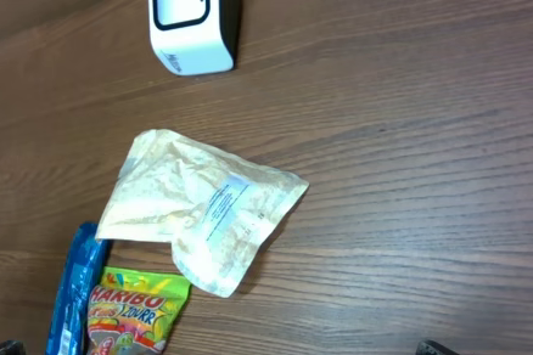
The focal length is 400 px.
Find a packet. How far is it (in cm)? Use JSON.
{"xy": [139, 298], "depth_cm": 43.7}
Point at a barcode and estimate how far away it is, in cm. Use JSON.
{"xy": [63, 354], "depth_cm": 47.7}
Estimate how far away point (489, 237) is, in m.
0.323
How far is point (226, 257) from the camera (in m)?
0.373
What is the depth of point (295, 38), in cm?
43.6
